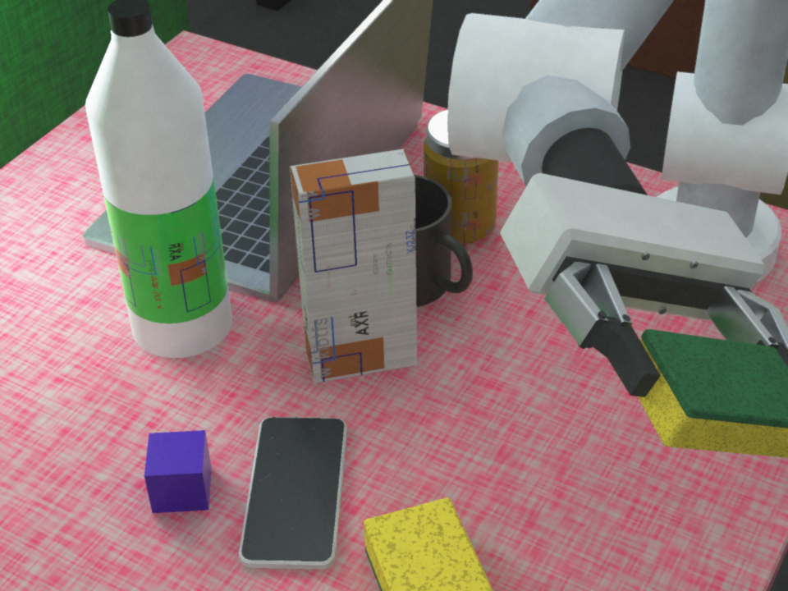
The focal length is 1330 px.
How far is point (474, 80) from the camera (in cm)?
83.2
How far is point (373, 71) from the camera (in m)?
1.20
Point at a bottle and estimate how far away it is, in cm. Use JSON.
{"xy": [158, 190], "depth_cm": 101.7}
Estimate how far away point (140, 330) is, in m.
1.13
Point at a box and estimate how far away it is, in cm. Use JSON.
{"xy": [357, 263], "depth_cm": 103.3}
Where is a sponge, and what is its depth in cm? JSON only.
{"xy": [717, 394], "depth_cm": 65.0}
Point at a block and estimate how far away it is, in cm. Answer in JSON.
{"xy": [178, 471], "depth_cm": 98.2}
